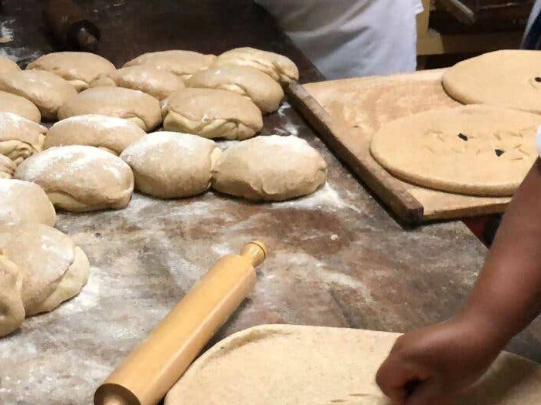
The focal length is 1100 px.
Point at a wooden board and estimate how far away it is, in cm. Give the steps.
Position in the image: (362, 122)
Opposite edges: (327, 80), (467, 217)
Size in pixels = sqrt((467 - 327)**2 + (217 - 80)**2) = 196 px
Actual size ~ 34.8 cm
Distance = focal length * actual size / size in pixels = 1100 * 34.8 / 196 = 195.3 cm
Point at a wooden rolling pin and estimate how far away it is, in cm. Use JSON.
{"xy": [165, 353], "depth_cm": 134.6}
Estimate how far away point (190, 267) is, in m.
1.581
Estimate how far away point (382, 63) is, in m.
2.372
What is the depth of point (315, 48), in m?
2.430
